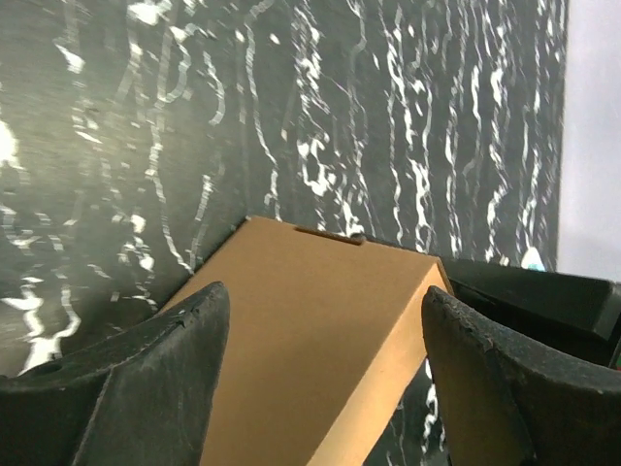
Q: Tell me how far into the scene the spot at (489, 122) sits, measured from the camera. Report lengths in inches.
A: 18.8 inches
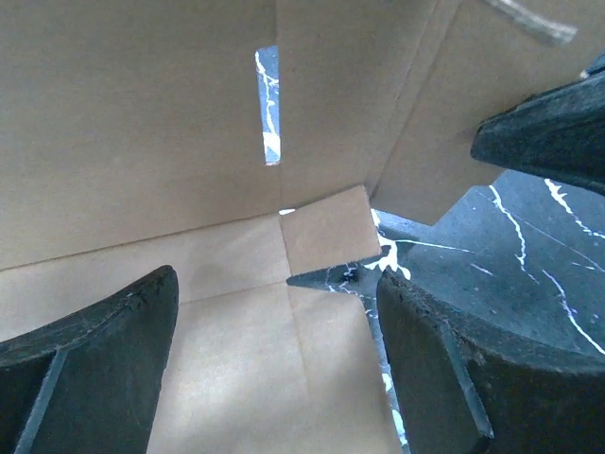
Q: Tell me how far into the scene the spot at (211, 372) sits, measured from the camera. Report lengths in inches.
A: 6.0 inches
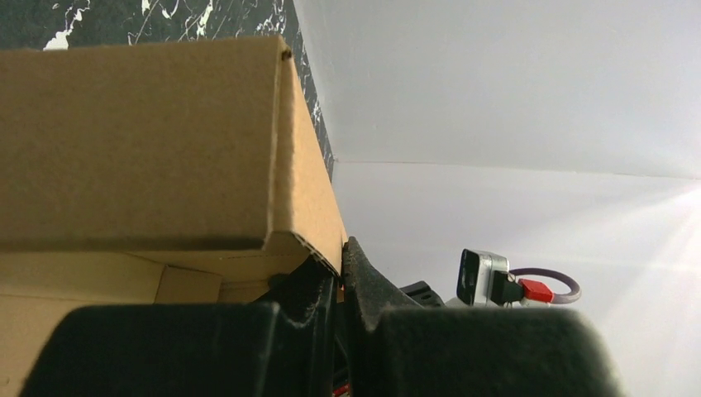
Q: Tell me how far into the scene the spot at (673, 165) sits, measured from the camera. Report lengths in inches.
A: 33.1 inches
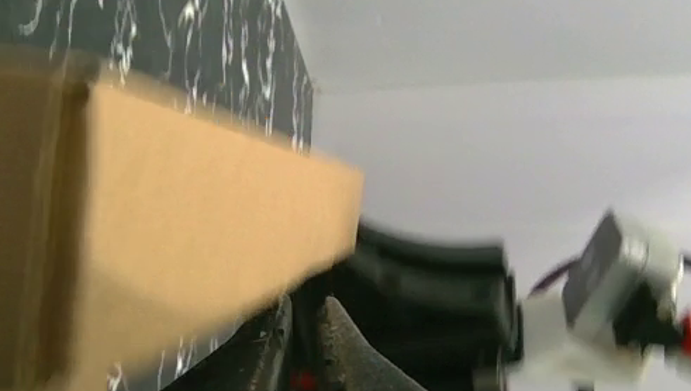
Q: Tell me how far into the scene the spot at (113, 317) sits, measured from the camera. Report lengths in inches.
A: 3.1 inches
